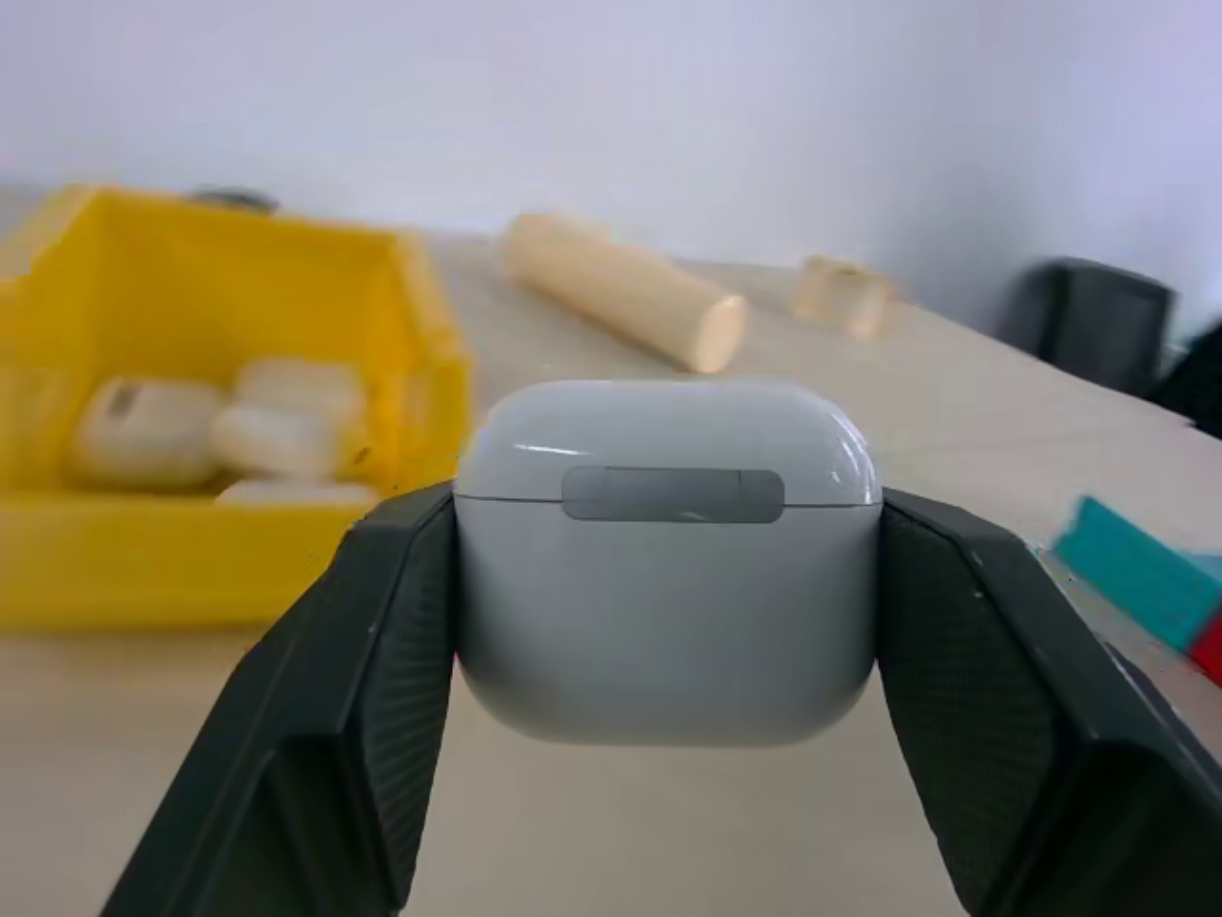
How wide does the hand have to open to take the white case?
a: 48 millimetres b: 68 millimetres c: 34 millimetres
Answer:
a
